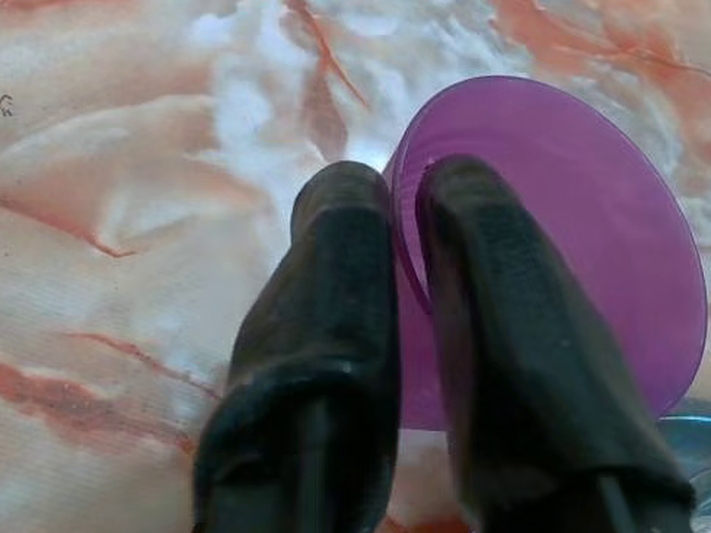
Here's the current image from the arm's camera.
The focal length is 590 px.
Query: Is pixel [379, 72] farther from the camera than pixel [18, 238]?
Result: yes
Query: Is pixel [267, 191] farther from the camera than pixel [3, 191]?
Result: yes
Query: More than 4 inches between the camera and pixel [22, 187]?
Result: yes
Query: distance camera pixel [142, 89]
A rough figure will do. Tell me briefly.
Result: Around 8 inches.
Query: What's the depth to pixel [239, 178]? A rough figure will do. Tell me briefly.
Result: Looks like 8 inches.
